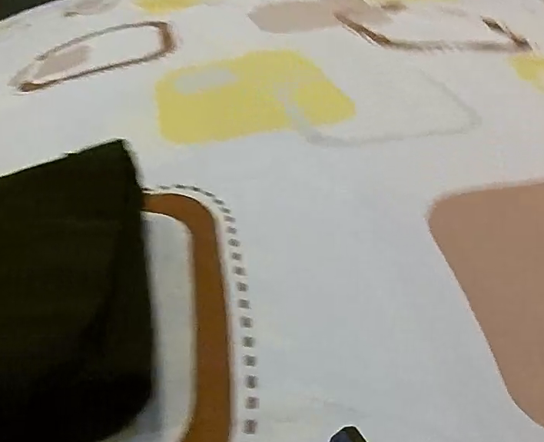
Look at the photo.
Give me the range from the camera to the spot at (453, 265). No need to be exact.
25 cm
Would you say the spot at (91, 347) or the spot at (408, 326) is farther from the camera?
the spot at (408, 326)
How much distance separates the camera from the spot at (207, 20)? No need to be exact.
71 cm
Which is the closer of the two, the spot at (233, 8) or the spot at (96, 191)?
the spot at (96, 191)
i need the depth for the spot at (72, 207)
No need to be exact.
23 cm
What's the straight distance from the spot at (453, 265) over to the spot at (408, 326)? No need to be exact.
5 cm
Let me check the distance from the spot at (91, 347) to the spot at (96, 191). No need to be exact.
9 cm
